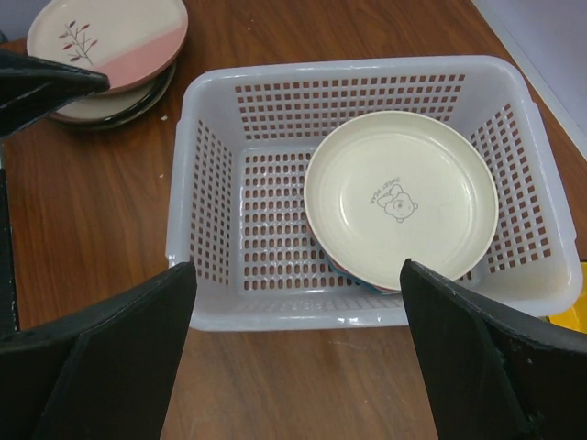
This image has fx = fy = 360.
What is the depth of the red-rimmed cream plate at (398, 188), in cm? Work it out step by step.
Real size: about 19.6 cm
Edges: (307, 216), (493, 181)
Size in pixels = sqrt((493 - 307)^2 + (216 - 181)^2) = 189 px
Distance from the camera = focal length * real size / size in pixels = 360 * 19.6 / 189 = 37.3 cm
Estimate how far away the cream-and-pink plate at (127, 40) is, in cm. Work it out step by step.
Real size: about 19.6 cm
Edges: (27, 46), (181, 46)
Size in pixels = 181 - 27 = 154 px
Distance from the camera = focal length * real size / size in pixels = 360 * 19.6 / 154 = 45.8 cm
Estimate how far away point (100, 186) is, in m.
0.455
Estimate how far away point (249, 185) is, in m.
0.440
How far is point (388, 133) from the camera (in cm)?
40.5
